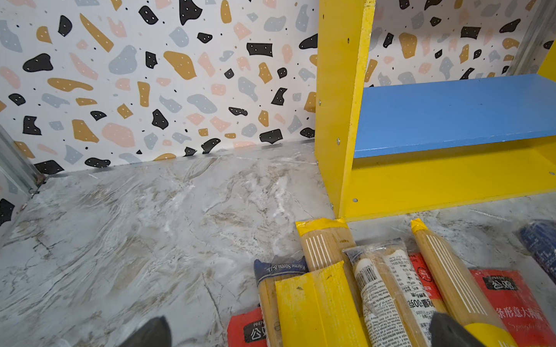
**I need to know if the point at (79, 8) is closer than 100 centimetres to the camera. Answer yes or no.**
Yes

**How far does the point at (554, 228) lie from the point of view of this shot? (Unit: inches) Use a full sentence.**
The range from the camera to the point at (554, 228) is 14.1 inches.

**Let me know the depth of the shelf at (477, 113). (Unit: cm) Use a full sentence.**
Seen from the camera, the shelf at (477, 113) lies at a depth of 41.7 centimetres.

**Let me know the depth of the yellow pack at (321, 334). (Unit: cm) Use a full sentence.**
Along the camera's viewing axis, the yellow pack at (321, 334) is 25.2 centimetres out.

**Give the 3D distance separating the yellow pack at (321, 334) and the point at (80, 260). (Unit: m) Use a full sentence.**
The point at (80, 260) lies at a distance from the yellow pack at (321, 334) of about 0.401 metres.

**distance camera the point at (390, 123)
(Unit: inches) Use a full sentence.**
From where the picture was taken, the point at (390, 123) is about 16.0 inches away.

